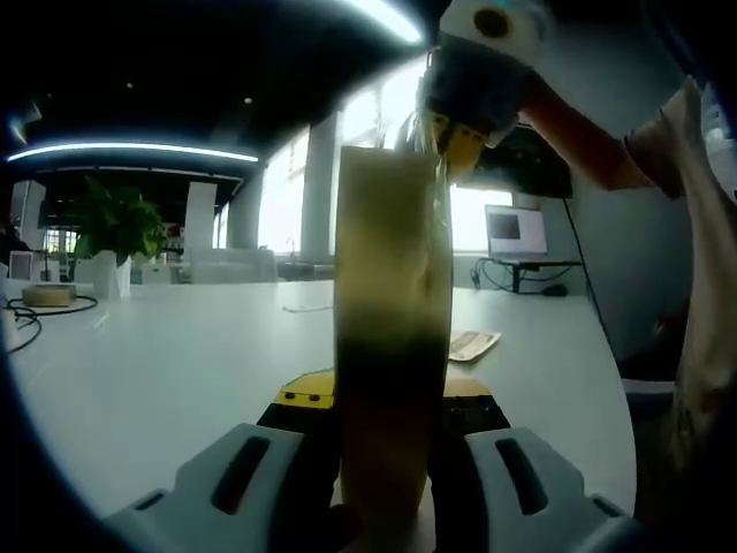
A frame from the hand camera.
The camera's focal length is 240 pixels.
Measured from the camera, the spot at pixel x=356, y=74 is 7.7 ft away.
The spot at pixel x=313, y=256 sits 8.7 ft from the camera.
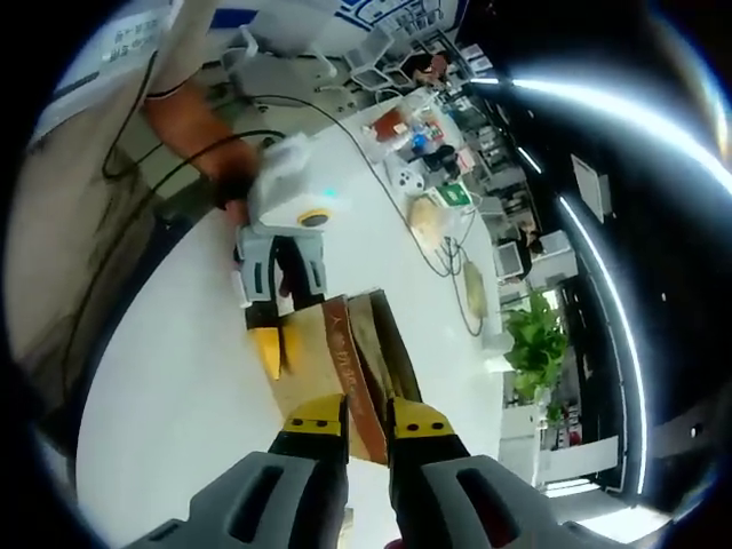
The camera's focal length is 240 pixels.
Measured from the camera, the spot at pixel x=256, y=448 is 0.6 ft away.
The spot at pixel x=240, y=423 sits 0.6 ft from the camera.
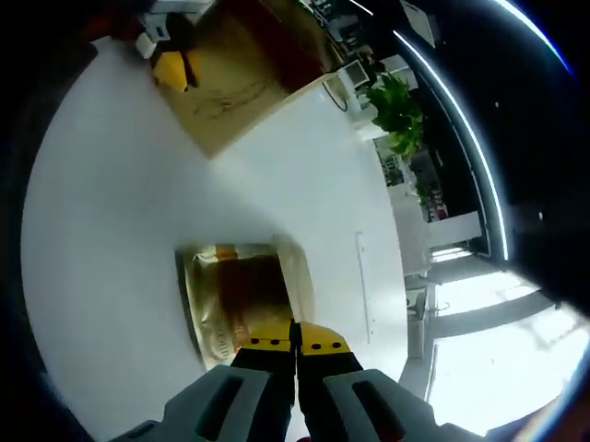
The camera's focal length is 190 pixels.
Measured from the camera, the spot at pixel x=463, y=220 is 12.3 ft away.
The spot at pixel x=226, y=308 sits 0.5 ft from the camera.
